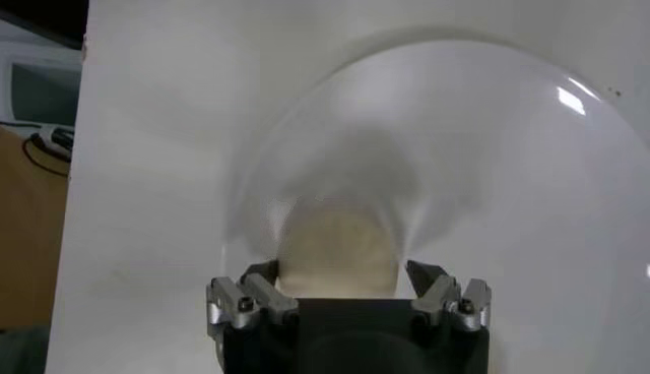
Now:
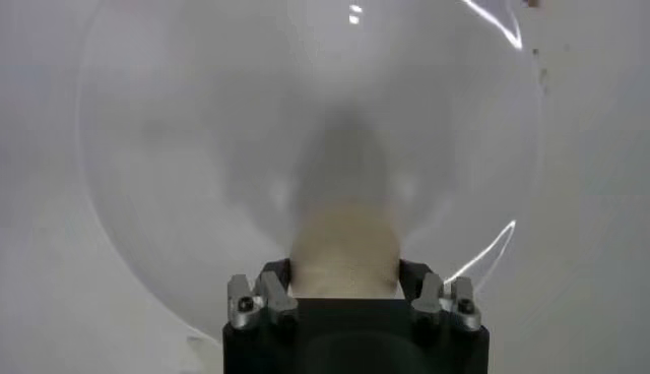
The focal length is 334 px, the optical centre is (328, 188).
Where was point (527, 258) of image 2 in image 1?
out of view
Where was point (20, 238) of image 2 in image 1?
[146, 346]
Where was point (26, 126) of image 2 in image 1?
[168, 239]
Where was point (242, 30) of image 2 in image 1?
[380, 167]
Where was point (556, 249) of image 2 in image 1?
out of view
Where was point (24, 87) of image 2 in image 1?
[172, 203]
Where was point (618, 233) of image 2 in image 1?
out of view
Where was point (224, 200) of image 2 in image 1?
hidden
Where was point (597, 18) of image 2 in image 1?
out of view
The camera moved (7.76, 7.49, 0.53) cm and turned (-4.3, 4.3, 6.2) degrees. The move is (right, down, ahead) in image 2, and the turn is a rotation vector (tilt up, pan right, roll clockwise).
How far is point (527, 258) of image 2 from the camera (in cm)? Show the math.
Match in image 1: out of view, so can't triangulate
Depth ≈ 27.4 cm
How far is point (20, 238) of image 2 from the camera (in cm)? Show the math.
Match in image 1: (146, 346)
Lens distortion: small
Corrected for the turn = (146, 346) rotated by (4.3, -4.3, -6.2) degrees = (137, 342)
Disparity in x = 137 - 20 = 117 px
Pixels from centre = 137 - 328 = -191 px
Depth = (focal length * move right - pixels from centre * move ahead) / disparity = (334 * 7.76 - (-191) * 0.53) / 117 = (2591.84 - (-101.23)) / 117 = 2693.07 / 117 = 23.0 cm
